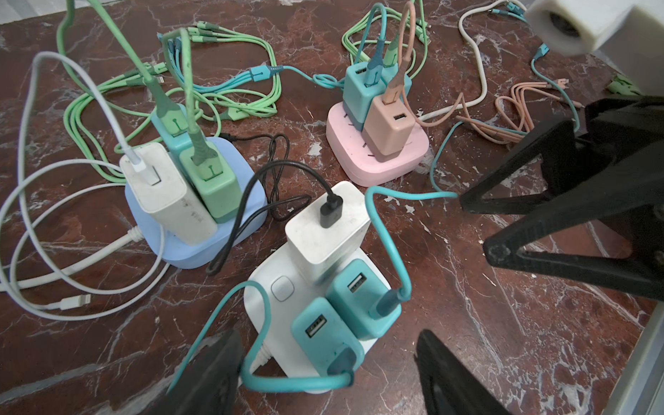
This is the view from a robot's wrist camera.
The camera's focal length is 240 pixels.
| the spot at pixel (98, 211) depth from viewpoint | 22.1cm. |
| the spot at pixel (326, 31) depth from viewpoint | 38.2cm. |
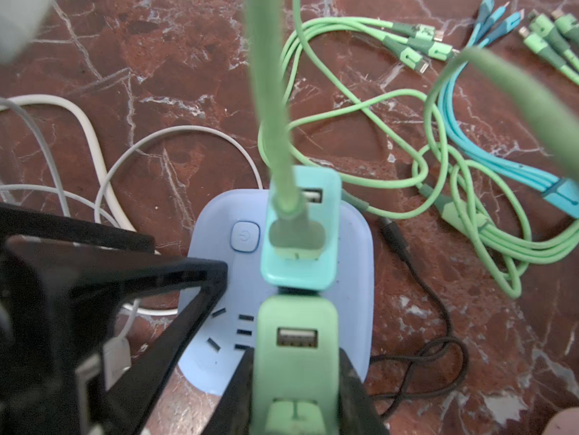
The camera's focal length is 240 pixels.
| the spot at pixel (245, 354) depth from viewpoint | 8.7cm. |
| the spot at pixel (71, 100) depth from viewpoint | 20.0cm. |
